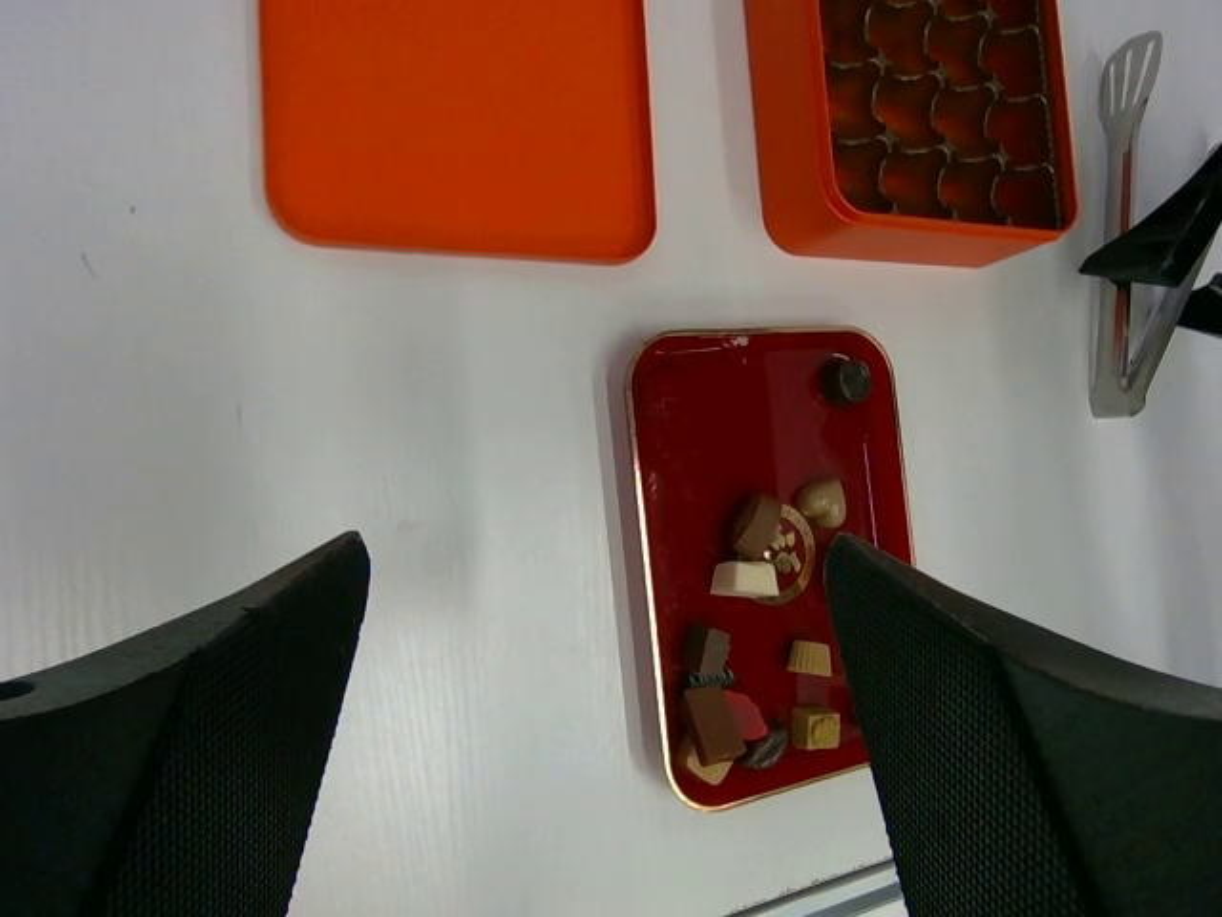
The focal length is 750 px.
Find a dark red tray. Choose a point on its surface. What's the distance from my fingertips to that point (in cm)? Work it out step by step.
Where the fingertips would meet: pixel (595, 554), depth ~ 14.9 cm
Dark red tray: pixel (724, 409), depth ~ 40.2 cm
Ahead = object depth - fingertip depth = 40.2 - 14.9 = 25.3 cm
Right of the fingertips ~ 6.3 cm
Down from the fingertips ~ -4.7 cm
Total distance = sqrt(ahead**2 + right**2 + down**2) = sqrt(25.3**2 + 6.3**2 + (-4.7)**2) = 26.5 cm
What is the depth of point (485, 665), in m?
0.348
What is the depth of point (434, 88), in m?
0.354
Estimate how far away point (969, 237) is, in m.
0.414
